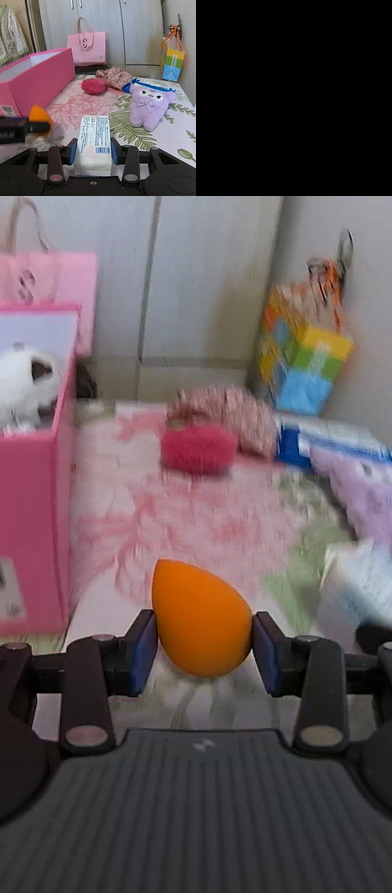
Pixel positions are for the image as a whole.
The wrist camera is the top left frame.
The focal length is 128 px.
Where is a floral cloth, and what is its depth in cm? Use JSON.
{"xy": [116, 76], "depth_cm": 32.8}
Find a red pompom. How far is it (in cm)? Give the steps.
Location: (93, 87)
Edges: (80, 88), (107, 85)
Size in pixels = sqrt((107 - 80)^2 + (88 - 85)^2) = 27 px
Actual size ≈ 6.8 cm
Depth = focal length * actual size / size in pixels = 128 * 6.8 / 27 = 32.2 cm
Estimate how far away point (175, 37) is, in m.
0.538
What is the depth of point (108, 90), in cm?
33.9
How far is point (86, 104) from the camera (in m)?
0.296
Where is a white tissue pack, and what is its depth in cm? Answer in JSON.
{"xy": [93, 143], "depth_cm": 13.0}
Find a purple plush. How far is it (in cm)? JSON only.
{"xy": [151, 105], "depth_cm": 21.0}
